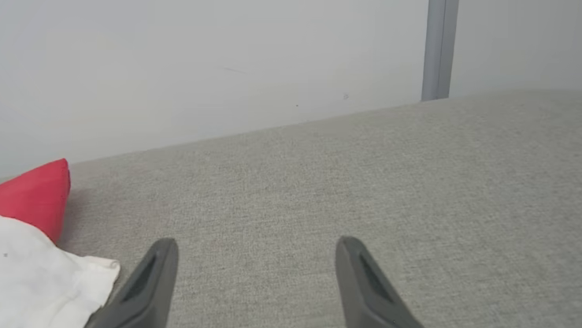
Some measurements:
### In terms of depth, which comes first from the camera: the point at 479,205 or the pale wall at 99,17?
point at 479,205

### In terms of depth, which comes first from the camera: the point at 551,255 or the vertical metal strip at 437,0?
point at 551,255

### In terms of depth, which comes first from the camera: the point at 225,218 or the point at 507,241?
point at 507,241

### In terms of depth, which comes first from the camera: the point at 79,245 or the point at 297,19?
point at 79,245

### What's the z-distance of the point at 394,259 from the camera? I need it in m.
0.189

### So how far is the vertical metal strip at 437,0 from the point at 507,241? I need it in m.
0.401

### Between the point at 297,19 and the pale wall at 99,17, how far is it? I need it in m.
0.218

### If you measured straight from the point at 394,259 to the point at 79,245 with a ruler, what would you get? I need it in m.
0.181

